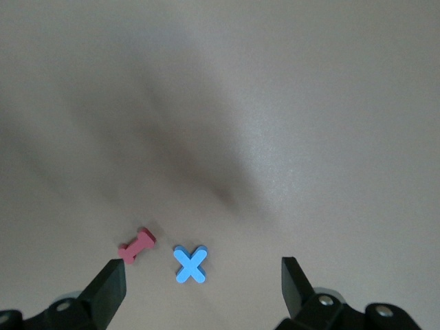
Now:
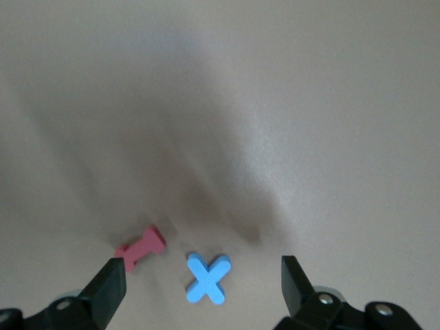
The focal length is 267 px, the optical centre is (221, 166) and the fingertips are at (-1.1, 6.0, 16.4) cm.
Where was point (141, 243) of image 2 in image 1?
[136, 242]
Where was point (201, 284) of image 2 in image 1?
[186, 269]
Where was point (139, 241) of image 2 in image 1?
[135, 241]
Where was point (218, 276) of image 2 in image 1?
[198, 262]
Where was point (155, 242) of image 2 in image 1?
[148, 240]
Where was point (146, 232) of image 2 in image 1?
[140, 233]
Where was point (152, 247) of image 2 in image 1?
[146, 244]
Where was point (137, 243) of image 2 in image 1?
[134, 243]
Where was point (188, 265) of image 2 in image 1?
[174, 256]
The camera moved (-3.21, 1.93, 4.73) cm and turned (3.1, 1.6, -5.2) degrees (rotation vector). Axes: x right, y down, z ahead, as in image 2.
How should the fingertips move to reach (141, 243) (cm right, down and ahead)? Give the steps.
In image 1: (136, 242)
Lens distortion: small
Corrected for the turn = (136, 242) rotated by (-3.1, -1.6, 5.2) degrees = (119, 250)
Disparity in x = 119 - 141 = -22 px
Pixels from centre = 119 - 221 = -102 px
Depth = (focal length * move right - pixels from centre * move ahead) / disparity = (267 * (-3.21) - (-102) * 4.73) / (-22) = (-857.07 - (-482.46)) / (-22) = -374.61 / (-22) = 17.0 cm
Right of the camera = (x - centre x) * depth / focal length = (141 - 221) * 17.0 / 267 = -5.1 cm
Down from the camera = (y - centre y) * depth / focal length = (243 - 166) * 17.0 / 267 = 4.9 cm
Offset = (right, down, depth) - fingertips = (-5.1, 4.9, 17.0) - (-1.1, 6.0, 16.4) = (-4.0, -1.1, 0.6) cm
If I closed now, would that point be between the fingertips? maybe
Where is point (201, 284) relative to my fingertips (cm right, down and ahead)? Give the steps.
In image 1: (186, 269)
Lens distortion: small
Corrected for the turn = (186, 269) rotated by (-3.1, -1.6, 5.2) degrees = (167, 282)
Disparity in x = 167 - 201 = -34 px
Pixels from centre = 167 - 221 = -54 px
Depth = (focal length * move right - pixels from centre * move ahead) / disparity = (267 * (-3.21) - (-54) * 4.73) / (-34) = (-857.07 - (-255.42)) / (-34) = -601.65 / (-34) = 17.7 cm
Right of the camera = (x - centre x) * depth / focal length = (201 - 221) * 17.7 / 267 = -1.3 cm
Down from the camera = (y - centre y) * depth / focal length = (284 - 166) * 17.7 / 267 = 7.8 cm
Offset = (right, down, depth) - fingertips = (-1.3, 7.8, 17.7) - (-1.1, 6.0, 16.4) = (-0.2, 1.8, 1.3) cm
If I closed now, would that point be between the fingertips? no
